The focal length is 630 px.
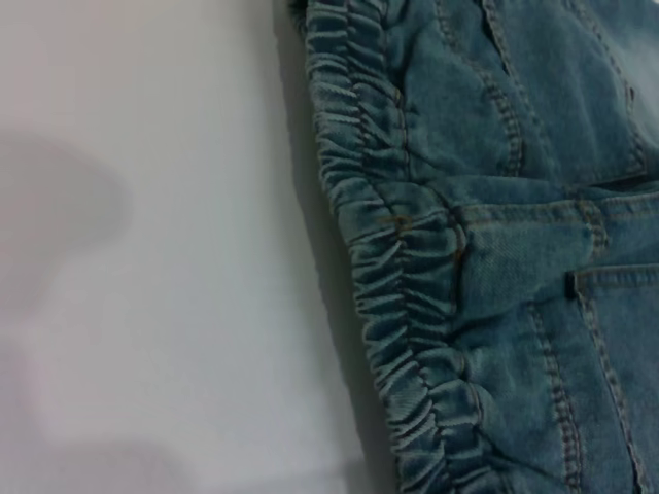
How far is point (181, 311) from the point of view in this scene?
0.196m

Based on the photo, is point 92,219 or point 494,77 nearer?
point 92,219

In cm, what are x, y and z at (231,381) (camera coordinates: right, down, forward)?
(-2.9, 4.1, 19.7)

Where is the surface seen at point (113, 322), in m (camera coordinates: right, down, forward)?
(-0.060, 0.021, 0.183)

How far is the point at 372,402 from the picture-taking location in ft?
0.738

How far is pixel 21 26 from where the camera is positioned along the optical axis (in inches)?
7.67

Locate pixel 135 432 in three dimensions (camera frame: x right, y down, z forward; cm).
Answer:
(-5.2, 5.1, 17.7)

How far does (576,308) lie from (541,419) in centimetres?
5.8

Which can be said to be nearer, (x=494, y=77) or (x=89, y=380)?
(x=89, y=380)

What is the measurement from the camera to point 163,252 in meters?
0.198

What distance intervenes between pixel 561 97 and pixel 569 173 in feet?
0.143

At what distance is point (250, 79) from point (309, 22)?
31 mm

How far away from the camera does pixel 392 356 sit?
0.213 metres

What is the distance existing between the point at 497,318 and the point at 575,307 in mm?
48

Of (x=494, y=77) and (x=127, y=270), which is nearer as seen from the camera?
(x=127, y=270)

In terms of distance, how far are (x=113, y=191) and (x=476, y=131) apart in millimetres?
153

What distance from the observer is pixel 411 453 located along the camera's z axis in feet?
0.671

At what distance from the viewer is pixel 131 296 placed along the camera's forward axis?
18.8 centimetres

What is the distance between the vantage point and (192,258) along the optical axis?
20.3cm

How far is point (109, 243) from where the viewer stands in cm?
18.9

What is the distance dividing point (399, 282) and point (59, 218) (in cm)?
11.1
